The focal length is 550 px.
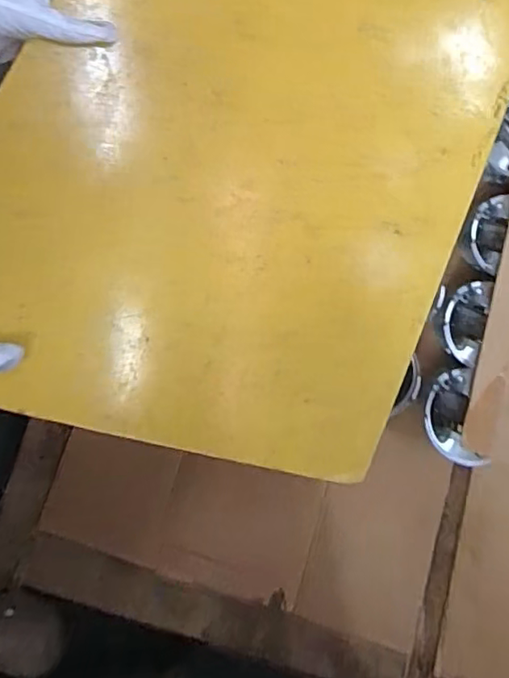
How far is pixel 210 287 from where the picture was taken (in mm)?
543

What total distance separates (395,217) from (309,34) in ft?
0.746

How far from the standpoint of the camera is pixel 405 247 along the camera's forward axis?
617 mm

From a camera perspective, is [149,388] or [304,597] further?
[304,597]

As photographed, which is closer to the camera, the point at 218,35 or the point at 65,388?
the point at 218,35

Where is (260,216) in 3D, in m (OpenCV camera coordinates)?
(0.005, -0.126, 0.540)

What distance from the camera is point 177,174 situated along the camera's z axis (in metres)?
0.494

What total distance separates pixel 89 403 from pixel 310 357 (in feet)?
0.718

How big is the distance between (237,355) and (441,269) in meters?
0.263

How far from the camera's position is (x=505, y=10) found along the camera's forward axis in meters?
0.584

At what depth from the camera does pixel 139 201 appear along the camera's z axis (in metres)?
0.491

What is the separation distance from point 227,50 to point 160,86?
7.4cm

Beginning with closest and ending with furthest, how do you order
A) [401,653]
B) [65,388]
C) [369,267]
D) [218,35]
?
1. [218,35]
2. [65,388]
3. [369,267]
4. [401,653]

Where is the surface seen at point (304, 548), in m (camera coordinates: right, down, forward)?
(0.081, 0.276, 0.898)

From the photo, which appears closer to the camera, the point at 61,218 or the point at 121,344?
the point at 61,218

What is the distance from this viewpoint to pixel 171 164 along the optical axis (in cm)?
49.0

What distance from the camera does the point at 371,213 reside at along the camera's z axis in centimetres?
58.8

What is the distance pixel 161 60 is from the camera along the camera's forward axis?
45.5 centimetres

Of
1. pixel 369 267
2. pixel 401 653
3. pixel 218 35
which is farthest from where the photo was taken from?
pixel 401 653

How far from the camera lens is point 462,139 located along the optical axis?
0.610m

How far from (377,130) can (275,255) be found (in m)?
0.183

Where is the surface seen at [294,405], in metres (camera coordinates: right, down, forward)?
(0.045, 0.059, 0.625)

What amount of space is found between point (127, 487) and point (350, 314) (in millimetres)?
477
